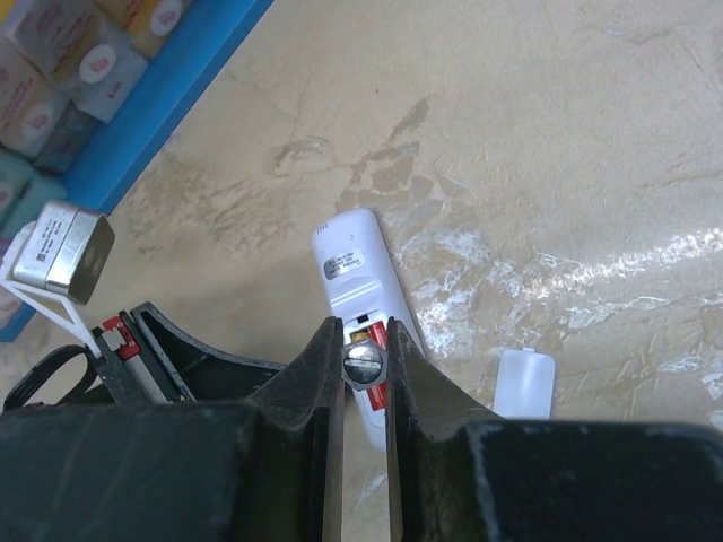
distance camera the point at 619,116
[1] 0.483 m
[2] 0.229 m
[2] 0.229 m
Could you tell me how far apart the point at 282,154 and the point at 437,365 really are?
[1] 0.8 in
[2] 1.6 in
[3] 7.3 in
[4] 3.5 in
[3] 7.3 in
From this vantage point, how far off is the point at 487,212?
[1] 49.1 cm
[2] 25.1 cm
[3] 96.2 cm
[2] 25.1 cm
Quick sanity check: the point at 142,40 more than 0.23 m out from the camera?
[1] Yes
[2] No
[1] Yes
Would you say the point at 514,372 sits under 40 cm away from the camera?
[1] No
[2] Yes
[2] Yes
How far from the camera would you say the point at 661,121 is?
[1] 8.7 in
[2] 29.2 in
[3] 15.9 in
[1] 8.7 in
